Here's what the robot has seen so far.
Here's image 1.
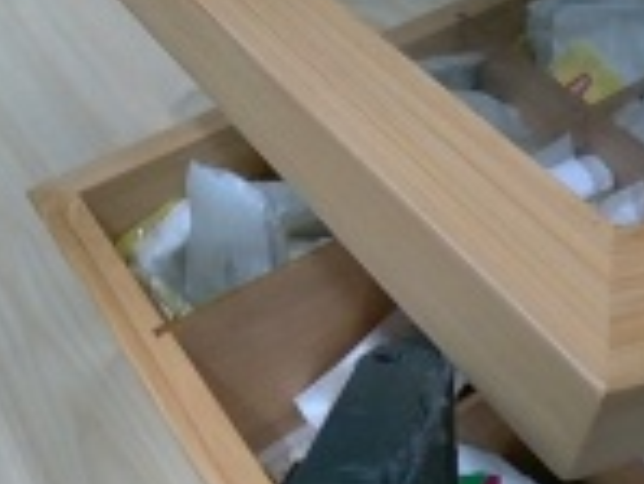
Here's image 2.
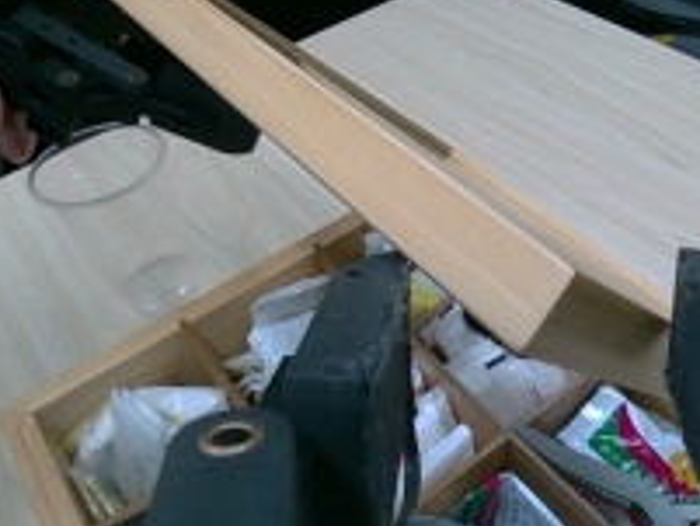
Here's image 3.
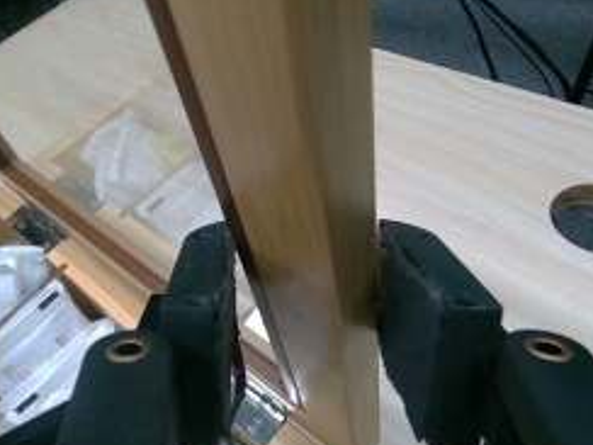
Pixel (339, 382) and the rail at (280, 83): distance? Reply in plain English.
7 cm
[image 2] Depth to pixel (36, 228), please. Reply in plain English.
I'd estimate 54 cm.
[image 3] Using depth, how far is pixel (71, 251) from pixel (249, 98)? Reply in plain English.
approx 19 cm
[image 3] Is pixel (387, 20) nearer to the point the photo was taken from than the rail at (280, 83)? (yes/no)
no
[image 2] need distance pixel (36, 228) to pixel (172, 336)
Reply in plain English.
That's roughly 24 cm.
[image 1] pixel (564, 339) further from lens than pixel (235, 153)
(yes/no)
no
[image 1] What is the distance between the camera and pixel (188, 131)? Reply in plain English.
That's 32 cm.
